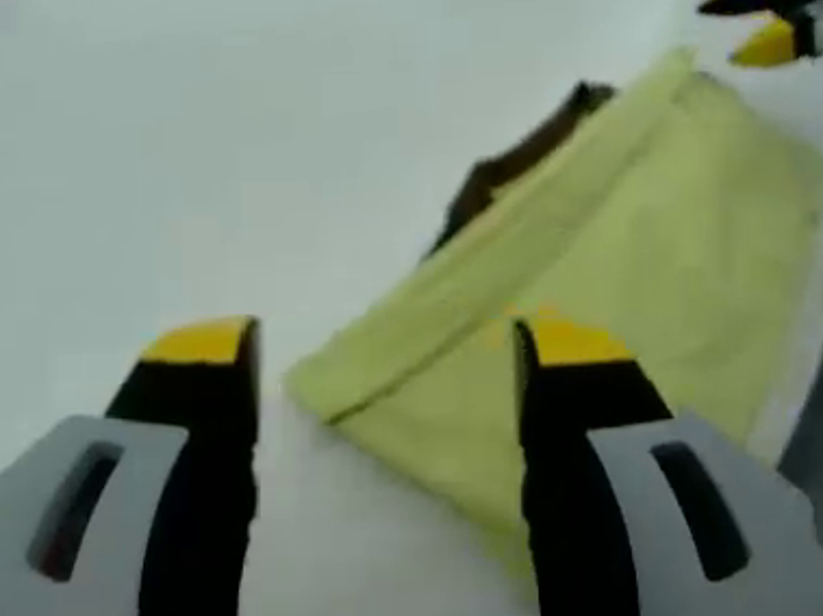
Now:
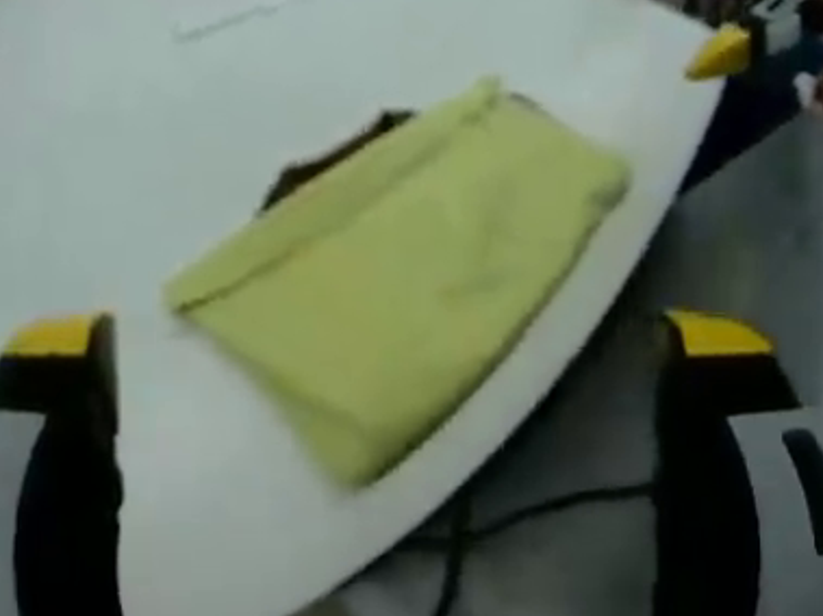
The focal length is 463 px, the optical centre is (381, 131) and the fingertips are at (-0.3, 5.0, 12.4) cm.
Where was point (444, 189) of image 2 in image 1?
[666, 195]
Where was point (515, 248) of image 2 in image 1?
[752, 280]
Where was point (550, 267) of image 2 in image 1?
[784, 305]
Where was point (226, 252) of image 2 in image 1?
[403, 316]
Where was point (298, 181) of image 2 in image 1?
[494, 183]
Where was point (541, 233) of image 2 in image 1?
[771, 258]
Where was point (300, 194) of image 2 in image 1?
[503, 205]
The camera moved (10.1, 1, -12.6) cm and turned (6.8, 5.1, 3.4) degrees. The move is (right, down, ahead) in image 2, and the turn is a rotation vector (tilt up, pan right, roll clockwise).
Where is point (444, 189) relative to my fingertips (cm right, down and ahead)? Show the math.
Same point in image 1: (666, 195)
Lens distortion: too large to triangulate
Depth ~ 37.0 cm
Right of the camera = (x - centre x) * depth / focal length = (444 - 381) * 37.0 / 463 = 5.0 cm
Down from the camera = (y - centre y) * depth / focal length = (189 - 131) * 37.0 / 463 = 4.6 cm
From the fingertips = (right, down, depth) - fingertips = (5.0, 4.6, 37.0) - (-0.3, 5.0, 12.4) = (5.3, -0.4, 24.6) cm
Is that point where the fingertips would close? no
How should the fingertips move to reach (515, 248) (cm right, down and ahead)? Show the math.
Same point in image 1: (752, 280)
Lens distortion: too large to triangulate
Depth ~ 32.3 cm
Right of the camera ~ 9.9 cm
Down from the camera ~ 8.6 cm
From the fingertips = (right, down, depth) - fingertips = (9.9, 8.6, 32.3) - (-0.3, 5.0, 12.4) = (10.2, 3.6, 19.9) cm
Is that point where the fingertips would close? no
